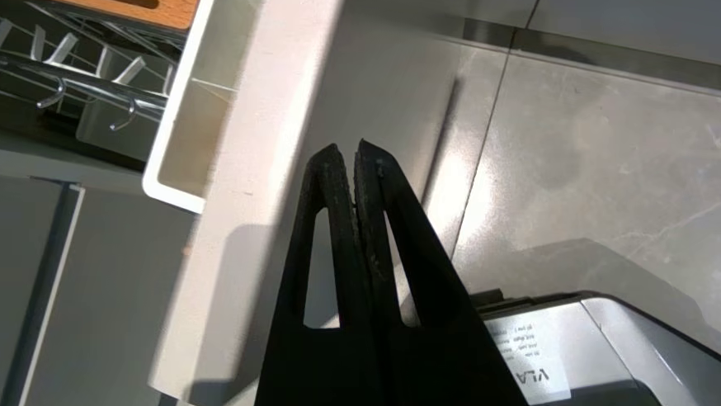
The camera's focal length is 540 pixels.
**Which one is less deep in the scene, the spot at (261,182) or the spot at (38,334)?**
The spot at (261,182) is nearer the lens.

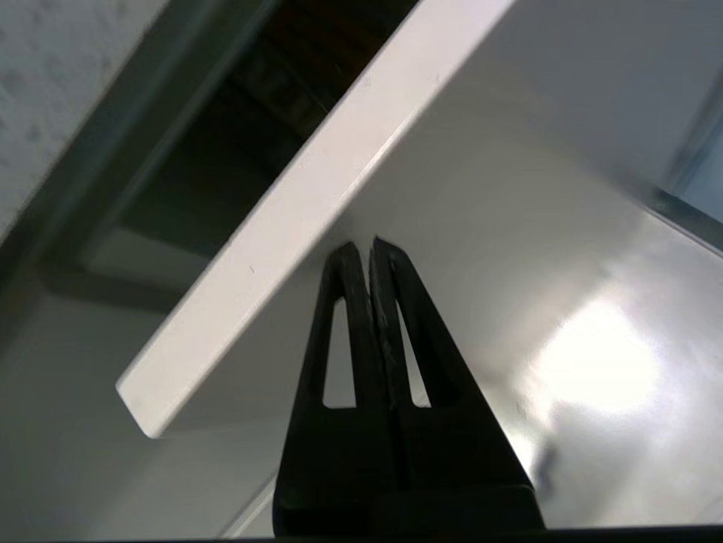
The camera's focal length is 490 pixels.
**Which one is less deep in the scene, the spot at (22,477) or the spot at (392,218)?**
The spot at (392,218) is nearer the lens.

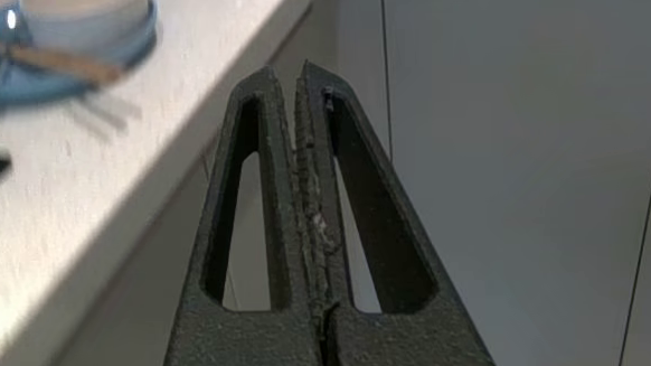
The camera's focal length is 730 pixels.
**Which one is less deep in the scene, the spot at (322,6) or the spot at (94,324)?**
The spot at (94,324) is nearer the lens.

